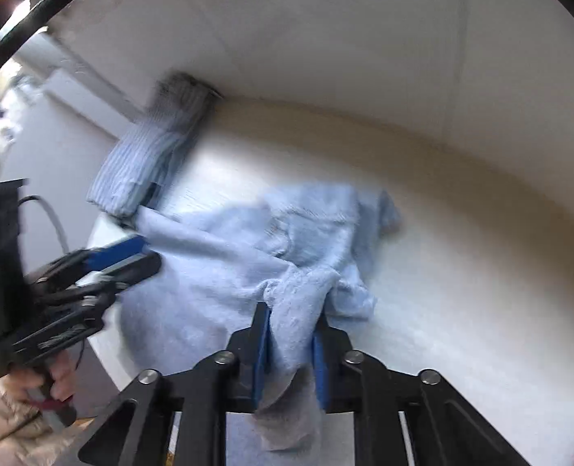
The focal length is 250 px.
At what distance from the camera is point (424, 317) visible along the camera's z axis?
0.494 feet

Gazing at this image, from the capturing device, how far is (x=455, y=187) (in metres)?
0.163

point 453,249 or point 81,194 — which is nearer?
point 453,249

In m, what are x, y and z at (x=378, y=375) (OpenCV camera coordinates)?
(0.029, 0.045, 0.066)

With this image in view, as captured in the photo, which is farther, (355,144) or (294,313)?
(355,144)

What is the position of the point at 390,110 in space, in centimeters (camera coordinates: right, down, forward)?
(9.8, -11.8, 20.4)

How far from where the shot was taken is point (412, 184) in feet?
0.582

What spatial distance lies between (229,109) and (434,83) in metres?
0.237

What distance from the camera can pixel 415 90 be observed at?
17.1 centimetres

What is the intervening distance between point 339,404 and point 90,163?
5.576ft

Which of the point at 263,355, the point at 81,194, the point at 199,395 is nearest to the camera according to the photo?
the point at 199,395

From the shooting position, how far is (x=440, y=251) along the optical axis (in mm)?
157

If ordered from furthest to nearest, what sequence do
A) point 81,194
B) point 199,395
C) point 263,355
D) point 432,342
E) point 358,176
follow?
point 81,194
point 358,176
point 432,342
point 263,355
point 199,395

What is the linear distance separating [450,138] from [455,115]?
23 millimetres

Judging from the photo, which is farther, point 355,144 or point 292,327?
point 355,144

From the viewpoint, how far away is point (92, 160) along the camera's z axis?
1150 mm

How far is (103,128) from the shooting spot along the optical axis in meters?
1.136

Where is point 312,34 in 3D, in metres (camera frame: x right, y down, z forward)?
(0.022, -0.173, 0.166)

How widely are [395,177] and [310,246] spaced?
89 millimetres

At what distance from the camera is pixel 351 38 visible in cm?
15.2

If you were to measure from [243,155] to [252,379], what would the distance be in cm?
22.4

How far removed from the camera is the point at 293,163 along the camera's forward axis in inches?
8.83

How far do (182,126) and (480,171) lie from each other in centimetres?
33.8
